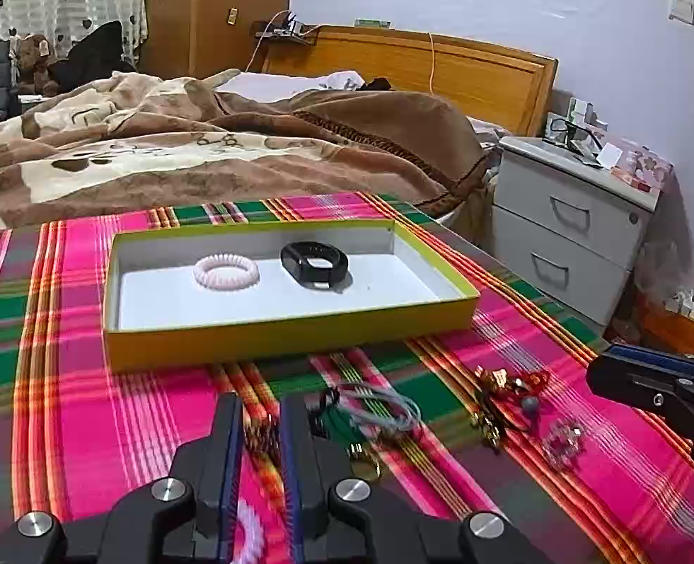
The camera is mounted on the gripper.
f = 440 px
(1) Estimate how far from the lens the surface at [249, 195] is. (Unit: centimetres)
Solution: 73.2 centimeters
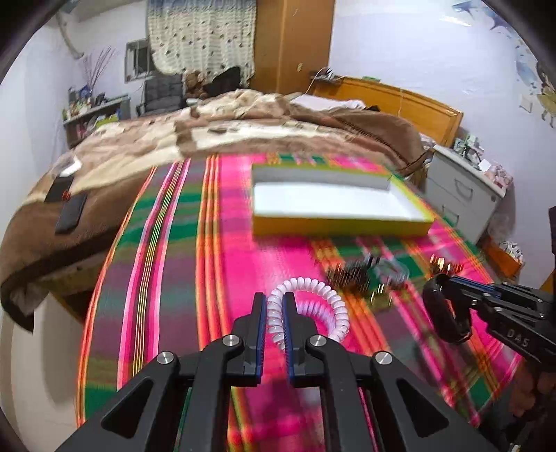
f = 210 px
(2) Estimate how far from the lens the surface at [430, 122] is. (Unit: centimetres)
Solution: 91.0 centimeters
